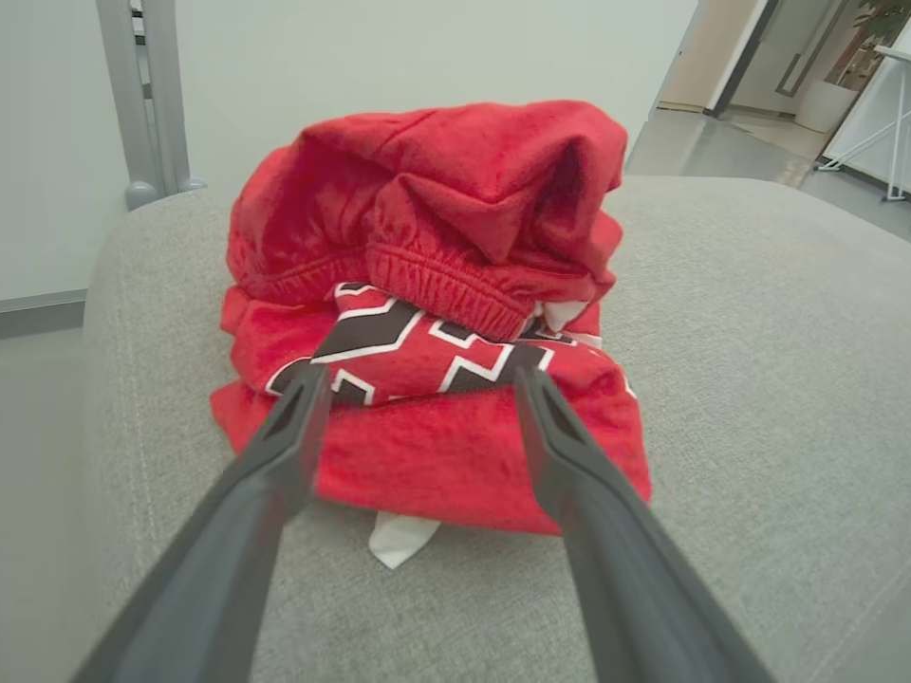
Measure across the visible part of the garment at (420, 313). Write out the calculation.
Actual span ≈ 12.9 cm
Edge pixels: (407, 114), (435, 519)
Span in the image = √((435 - 407)² + (519 - 114)²) = 406 px
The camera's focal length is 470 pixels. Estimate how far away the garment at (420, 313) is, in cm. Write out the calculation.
Distance from the camera = focal length × actual span / span in the image = 470 × 12.9 / 406 = 14.9 cm
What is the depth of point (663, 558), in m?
0.06
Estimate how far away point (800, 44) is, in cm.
311.9
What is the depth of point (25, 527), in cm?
45.4
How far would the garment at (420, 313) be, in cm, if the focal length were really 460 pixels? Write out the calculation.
Distance from the camera = focal length × actual span / span in the image = 460 × 12.9 / 406 = 14.6 cm
